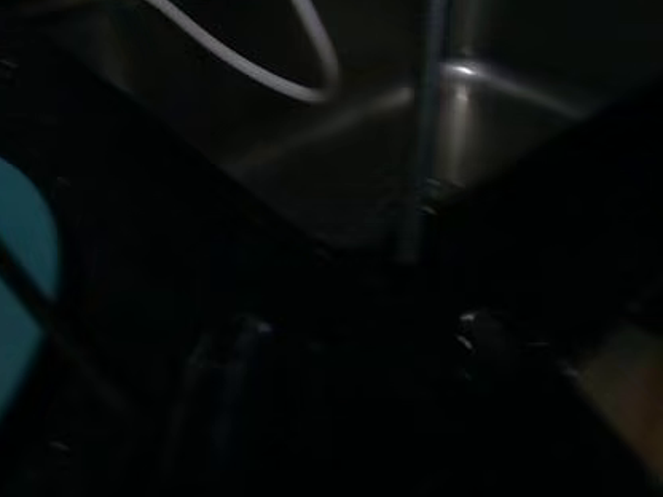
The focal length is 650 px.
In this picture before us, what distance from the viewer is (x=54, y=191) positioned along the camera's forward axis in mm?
237

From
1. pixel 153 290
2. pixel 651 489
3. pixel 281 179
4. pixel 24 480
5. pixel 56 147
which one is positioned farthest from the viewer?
pixel 281 179

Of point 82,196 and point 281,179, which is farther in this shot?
point 281,179

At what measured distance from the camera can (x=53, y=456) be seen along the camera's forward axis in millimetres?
150

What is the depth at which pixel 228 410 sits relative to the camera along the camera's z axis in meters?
0.080

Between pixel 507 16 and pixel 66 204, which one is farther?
pixel 507 16

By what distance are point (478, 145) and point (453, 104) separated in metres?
0.073

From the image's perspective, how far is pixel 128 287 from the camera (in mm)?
196

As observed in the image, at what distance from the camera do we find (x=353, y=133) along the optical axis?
0.683m

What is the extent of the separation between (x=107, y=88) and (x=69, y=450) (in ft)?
0.684

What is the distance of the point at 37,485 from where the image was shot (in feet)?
0.475

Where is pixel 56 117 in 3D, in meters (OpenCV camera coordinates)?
(-0.124, -0.059, 0.286)

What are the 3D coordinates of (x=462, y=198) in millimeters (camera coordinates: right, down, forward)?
(46, -18, 228)

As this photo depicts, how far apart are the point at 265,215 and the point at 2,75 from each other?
0.193 m

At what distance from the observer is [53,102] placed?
29.8 centimetres

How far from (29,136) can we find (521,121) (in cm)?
54.5

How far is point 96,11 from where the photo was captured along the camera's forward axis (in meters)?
0.480

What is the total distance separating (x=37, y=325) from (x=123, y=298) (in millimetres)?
29

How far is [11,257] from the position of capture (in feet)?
0.617

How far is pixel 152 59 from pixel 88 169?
0.997 feet

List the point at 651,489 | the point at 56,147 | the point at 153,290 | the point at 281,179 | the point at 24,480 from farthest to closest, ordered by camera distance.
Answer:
the point at 281,179 > the point at 56,147 > the point at 153,290 > the point at 24,480 > the point at 651,489

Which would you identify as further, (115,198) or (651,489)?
(115,198)

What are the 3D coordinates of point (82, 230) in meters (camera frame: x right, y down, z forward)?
(-0.085, -0.006, 0.218)
